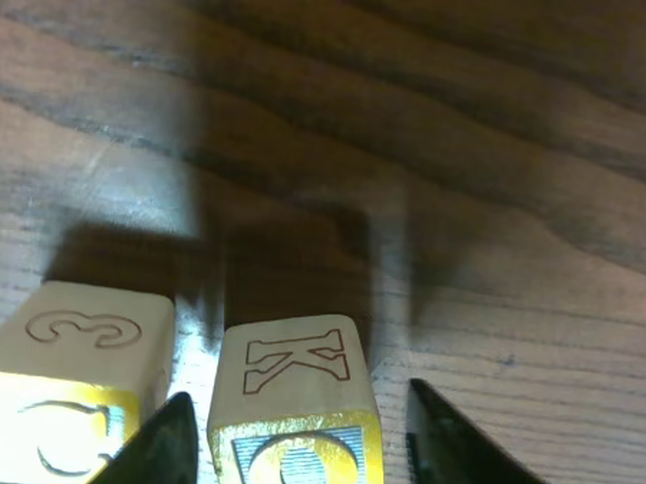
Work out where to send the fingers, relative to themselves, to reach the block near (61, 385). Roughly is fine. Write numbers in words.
Left by four centimetres, up by two centimetres, back by one centimetre.
